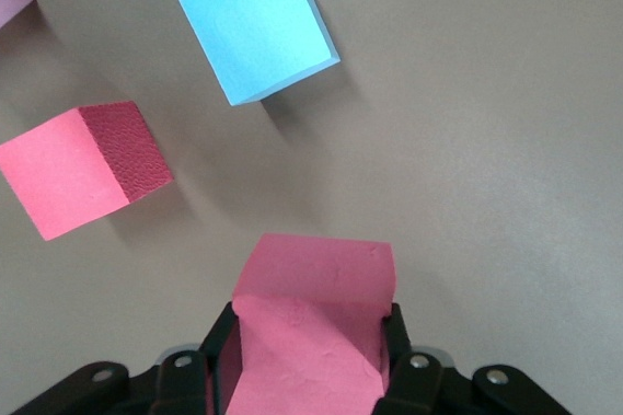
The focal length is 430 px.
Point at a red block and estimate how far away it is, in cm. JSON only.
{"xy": [79, 171], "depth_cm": 23.7}
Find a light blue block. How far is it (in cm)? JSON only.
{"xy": [260, 23], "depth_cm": 21.1}
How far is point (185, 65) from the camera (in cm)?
27.9
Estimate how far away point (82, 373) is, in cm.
10.7
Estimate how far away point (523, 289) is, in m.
0.301
